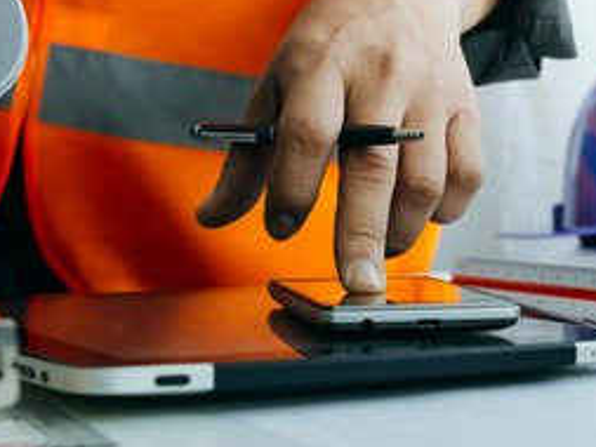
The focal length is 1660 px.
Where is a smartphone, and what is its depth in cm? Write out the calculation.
Location: (394, 304)
Opposite edges: (269, 292), (517, 311)
Span in pixels = √((517 − 269)² + (311 − 292)²) = 249 px
Real span ≈ 11.4 cm
Depth = focal length × real span ÷ span in pixels = 1660 × 11.4 ÷ 249 = 76.0 cm
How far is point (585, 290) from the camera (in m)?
0.983
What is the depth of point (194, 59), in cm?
110.4
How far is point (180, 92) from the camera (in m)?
1.101
